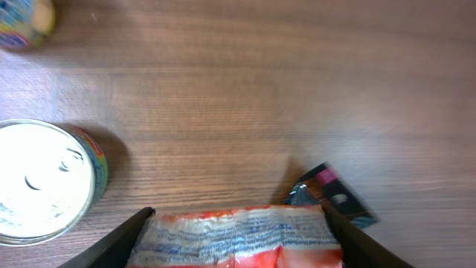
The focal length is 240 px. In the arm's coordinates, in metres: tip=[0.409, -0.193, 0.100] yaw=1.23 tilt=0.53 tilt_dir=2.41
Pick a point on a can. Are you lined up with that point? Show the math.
Can: at (53, 167)
Spot straight below the gripper: (236, 219)
Gap right in the picture ≈ -0.097 m
Gap up in the picture ≈ 0.013 m
Picture right, in the arm's axes = (cos(yaw), sin(yaw)) = (cos(1.23), sin(1.23)) = (0.334, 0.942)
Picture up, in the arm's axes = (-sin(yaw), cos(yaw)) = (-0.942, 0.334)
Move = gap right × picture right + gap up × picture up = -0.097 × (0.334, 0.942) + 0.013 × (-0.942, 0.334) = (-0.045, -0.087) m
Goal = tip + move = (0.409, -0.193) + (-0.045, -0.087) = (0.364, -0.280) m
Distance to move = √((-0.045)² + (-0.087)²) = 0.098 m
Lined up (within 0.02 m)? 0.098 ≥ 0.02, so no
